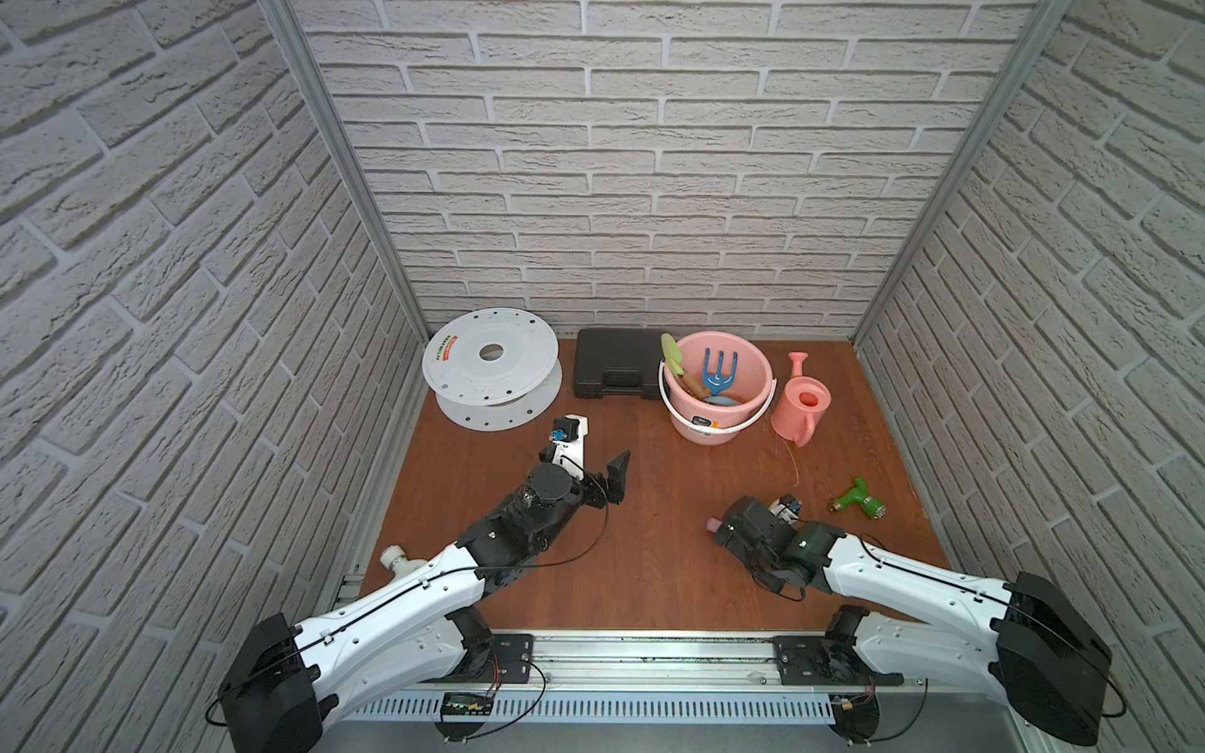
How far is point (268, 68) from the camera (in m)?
0.706
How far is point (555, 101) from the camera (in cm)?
81.8
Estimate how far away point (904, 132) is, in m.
0.857
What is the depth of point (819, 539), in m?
0.607
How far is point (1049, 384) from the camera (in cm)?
70.8
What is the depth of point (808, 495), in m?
0.956
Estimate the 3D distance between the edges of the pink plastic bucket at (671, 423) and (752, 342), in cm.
24.7
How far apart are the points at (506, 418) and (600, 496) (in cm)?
46.3
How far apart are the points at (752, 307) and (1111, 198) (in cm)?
66.4
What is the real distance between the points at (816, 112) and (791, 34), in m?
0.144
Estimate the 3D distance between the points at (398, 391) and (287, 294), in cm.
43.1
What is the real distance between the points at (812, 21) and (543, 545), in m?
0.903
